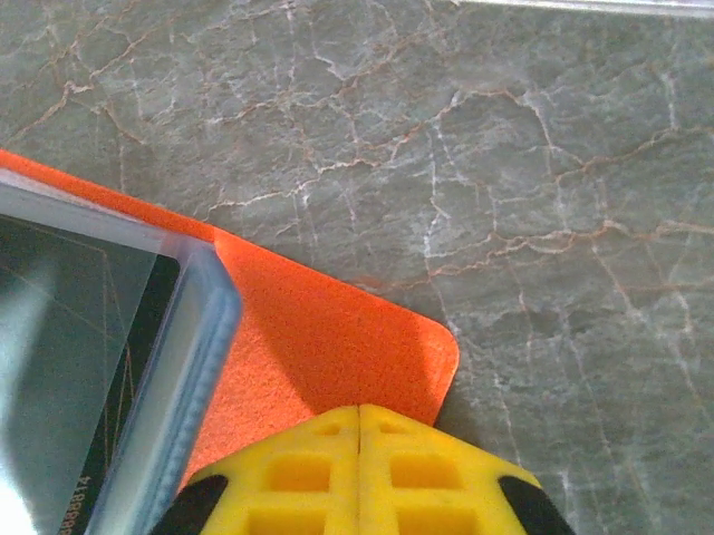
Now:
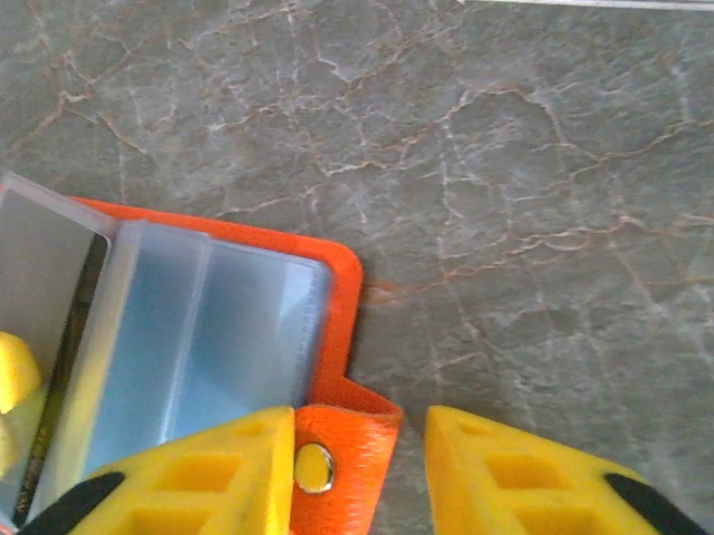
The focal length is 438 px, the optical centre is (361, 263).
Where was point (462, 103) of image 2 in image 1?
[453, 103]
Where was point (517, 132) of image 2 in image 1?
[505, 134]
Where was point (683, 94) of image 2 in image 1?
[670, 100]
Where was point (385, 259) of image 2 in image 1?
[372, 255]
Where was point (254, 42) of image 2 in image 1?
[254, 39]
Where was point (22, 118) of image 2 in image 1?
[28, 107]
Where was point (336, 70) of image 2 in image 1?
[332, 68]
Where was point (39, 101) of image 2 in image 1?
[45, 91]
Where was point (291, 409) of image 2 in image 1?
moved
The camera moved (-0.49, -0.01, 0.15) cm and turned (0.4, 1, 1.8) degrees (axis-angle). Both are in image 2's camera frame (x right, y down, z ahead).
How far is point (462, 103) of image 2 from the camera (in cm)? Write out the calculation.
In image 1: (453, 103)
Lens distortion: small
With the camera's turn undone = (453, 103) rotated by (-0.4, -1, -1.8) degrees = (440, 104)
Disparity in x = 440 − 462 = -22 px
Pixels from centre = 440 − 361 = 79 px
Depth = (focal length × move right − pixels from centre × move ahead) / disparity = (438 × (-0.49) − 79 × 0.15) / (-22) = (-214.62 − 11.85) / (-22) = -226.47 / (-22) = 10.3 cm
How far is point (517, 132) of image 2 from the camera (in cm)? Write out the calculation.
In image 1: (505, 134)
Lens distortion: small
With the camera's turn undone = (505, 134) rotated by (-0.4, -1, -1.8) degrees = (492, 134)
Disparity in x = 492 − 517 = -25 px
Pixels from centre = 492 − 361 = 131 px
Depth = (focal length × move right − pixels from centre × move ahead) / disparity = (438 × (-0.49) − 131 × 0.15) / (-25) = (-214.62 − 19.65) / (-25) = -234.27 / (-25) = 9.4 cm
